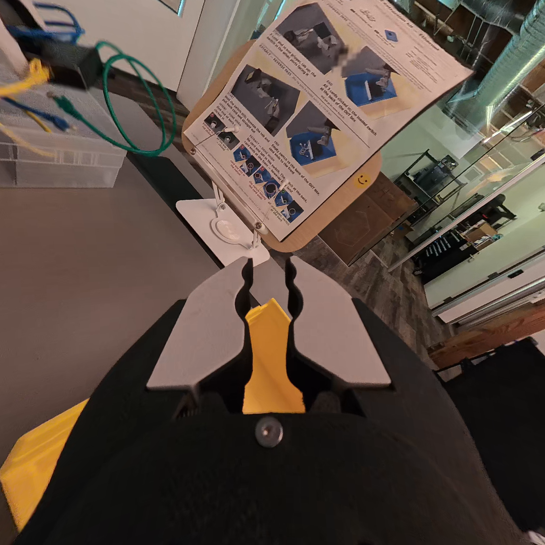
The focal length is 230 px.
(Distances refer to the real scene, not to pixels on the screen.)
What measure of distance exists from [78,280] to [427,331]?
365.6 cm

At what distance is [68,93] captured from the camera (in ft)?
1.416

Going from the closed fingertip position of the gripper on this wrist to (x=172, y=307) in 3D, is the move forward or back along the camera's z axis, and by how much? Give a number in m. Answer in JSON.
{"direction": "back", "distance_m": 0.054}

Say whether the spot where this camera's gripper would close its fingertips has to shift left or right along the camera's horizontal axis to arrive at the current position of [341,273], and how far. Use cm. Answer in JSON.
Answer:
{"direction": "right", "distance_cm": 78.1}

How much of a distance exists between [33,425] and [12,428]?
1.3cm

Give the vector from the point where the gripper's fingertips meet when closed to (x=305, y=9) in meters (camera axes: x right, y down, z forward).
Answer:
(0.057, -0.429, 0.234)

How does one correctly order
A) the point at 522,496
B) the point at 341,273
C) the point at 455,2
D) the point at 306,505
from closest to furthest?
1. the point at 306,505
2. the point at 522,496
3. the point at 341,273
4. the point at 455,2

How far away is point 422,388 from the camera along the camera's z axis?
62 millimetres

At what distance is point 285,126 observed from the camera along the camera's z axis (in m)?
0.391

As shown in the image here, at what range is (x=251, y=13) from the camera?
261.6 centimetres

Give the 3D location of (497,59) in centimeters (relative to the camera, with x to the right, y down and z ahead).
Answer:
(346.6, -329.1, 352.8)

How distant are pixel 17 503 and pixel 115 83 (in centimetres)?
327.6

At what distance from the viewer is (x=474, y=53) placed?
4.054 m

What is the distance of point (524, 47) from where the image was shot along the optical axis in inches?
109.37

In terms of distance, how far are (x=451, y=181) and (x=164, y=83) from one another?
18.152 ft

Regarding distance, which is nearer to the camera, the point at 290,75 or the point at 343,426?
the point at 343,426

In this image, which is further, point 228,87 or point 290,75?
point 228,87

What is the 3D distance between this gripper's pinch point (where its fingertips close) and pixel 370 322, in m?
0.076

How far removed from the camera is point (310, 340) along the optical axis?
77 mm

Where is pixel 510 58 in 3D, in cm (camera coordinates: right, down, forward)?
(319.9, -287.5, 306.9)

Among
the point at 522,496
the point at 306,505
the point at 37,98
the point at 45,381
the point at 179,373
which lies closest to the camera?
the point at 306,505

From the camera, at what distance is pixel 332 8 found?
37.7cm

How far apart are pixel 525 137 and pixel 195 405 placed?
5.524 metres

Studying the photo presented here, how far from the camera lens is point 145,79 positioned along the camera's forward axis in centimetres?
267.6

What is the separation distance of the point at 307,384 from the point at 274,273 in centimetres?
51.3

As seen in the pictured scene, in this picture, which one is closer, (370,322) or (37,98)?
(370,322)

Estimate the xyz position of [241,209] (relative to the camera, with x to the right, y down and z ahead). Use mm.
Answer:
(-56, -112, 409)
